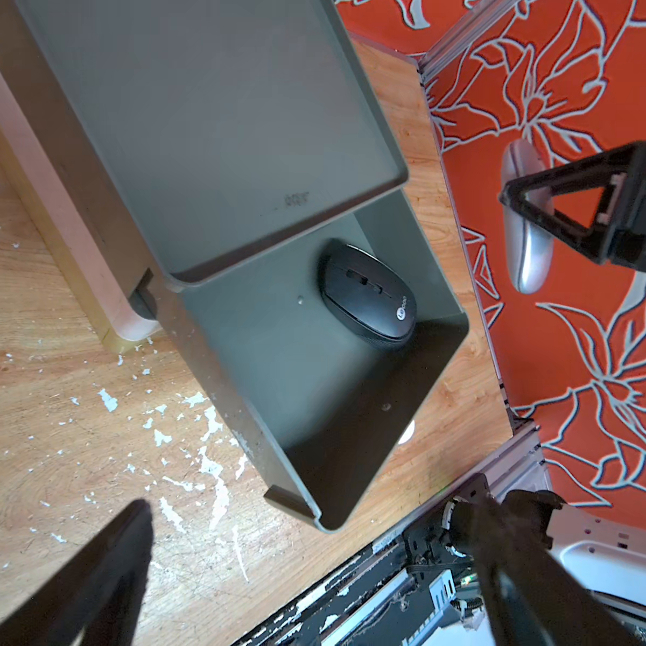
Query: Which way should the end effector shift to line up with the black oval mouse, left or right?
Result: Right
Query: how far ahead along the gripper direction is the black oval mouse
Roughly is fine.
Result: 195 mm
